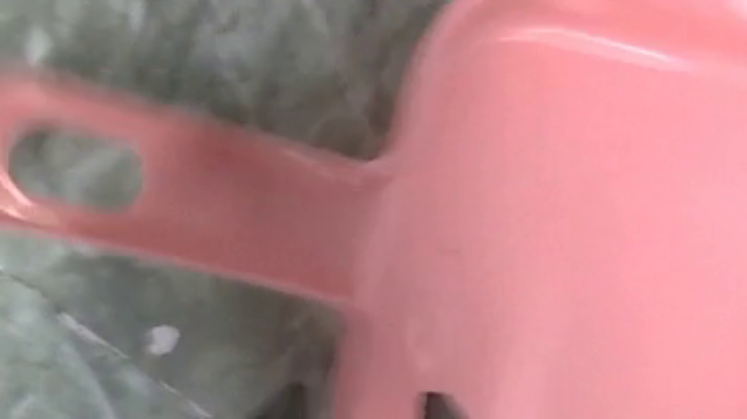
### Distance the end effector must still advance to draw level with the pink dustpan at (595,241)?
Around 2.7 in.

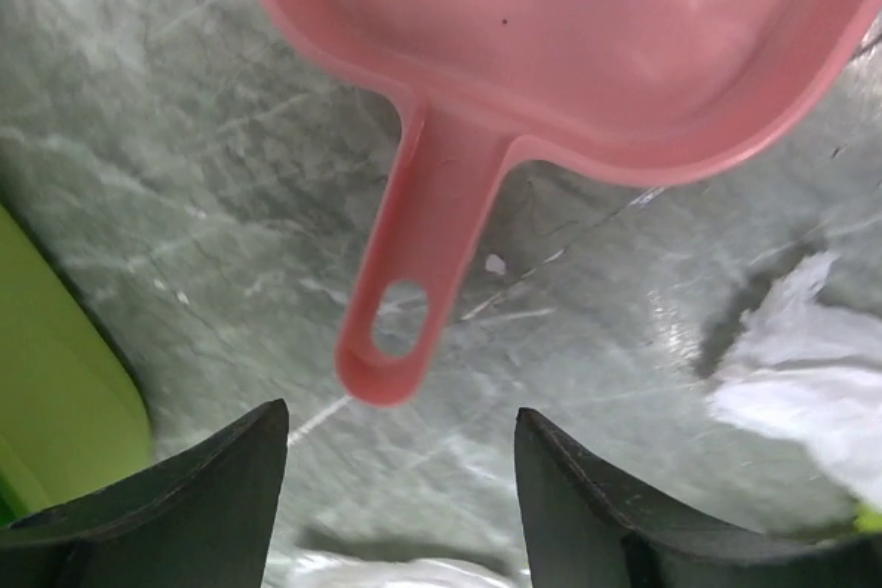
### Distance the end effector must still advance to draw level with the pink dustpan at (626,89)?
Around 2.7 in.

